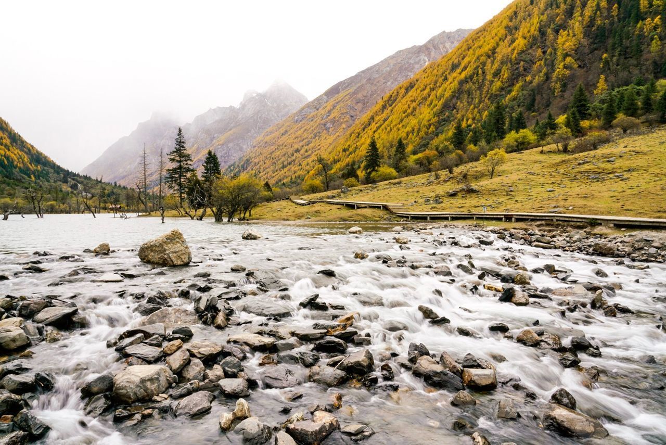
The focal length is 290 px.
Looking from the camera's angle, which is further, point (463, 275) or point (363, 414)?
point (463, 275)

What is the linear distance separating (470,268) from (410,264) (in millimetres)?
2705

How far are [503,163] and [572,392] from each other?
65.5 metres

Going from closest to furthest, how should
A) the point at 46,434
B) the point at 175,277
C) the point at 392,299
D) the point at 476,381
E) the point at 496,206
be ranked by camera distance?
the point at 46,434 → the point at 476,381 → the point at 392,299 → the point at 175,277 → the point at 496,206

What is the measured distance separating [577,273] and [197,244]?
23.0m

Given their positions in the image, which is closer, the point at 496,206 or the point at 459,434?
the point at 459,434

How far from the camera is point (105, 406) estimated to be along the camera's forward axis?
463cm

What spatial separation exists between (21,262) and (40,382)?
551 inches

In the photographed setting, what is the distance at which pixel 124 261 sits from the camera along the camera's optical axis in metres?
15.0

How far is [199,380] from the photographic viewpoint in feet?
17.2

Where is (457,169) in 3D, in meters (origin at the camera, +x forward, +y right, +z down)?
(68.19, 28.76, -12.30)

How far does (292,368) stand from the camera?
590 centimetres

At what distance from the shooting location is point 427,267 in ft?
45.9

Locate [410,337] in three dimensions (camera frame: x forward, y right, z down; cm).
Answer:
(751, 199, 292)

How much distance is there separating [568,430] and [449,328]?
3.74 metres

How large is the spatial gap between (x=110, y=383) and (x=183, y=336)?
1.74 meters

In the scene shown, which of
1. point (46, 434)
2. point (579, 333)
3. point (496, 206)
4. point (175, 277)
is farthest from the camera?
point (496, 206)

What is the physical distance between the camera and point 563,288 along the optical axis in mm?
10758

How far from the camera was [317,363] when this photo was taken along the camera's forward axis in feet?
19.9

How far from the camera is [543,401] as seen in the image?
508 centimetres

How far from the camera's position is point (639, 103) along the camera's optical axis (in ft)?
237

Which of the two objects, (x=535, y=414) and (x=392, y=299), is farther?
(x=392, y=299)

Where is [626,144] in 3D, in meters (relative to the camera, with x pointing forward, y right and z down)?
(47.91, 47.74, -12.62)
